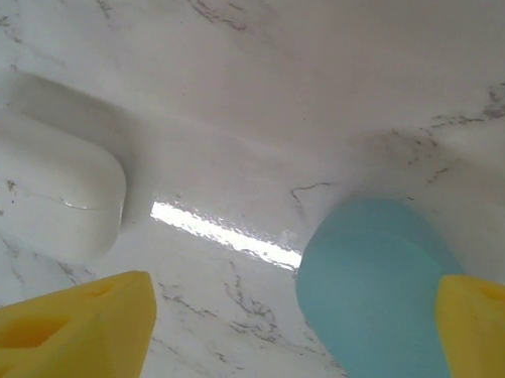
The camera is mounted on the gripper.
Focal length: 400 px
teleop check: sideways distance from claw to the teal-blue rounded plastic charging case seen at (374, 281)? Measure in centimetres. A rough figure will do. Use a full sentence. The off-center distance of the teal-blue rounded plastic charging case seen at (374, 281) from the gripper centerline is 2 centimetres right.
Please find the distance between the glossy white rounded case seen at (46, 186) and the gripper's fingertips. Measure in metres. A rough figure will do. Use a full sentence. The distance separating the glossy white rounded case seen at (46, 186) from the fingertips is 0.08 metres.
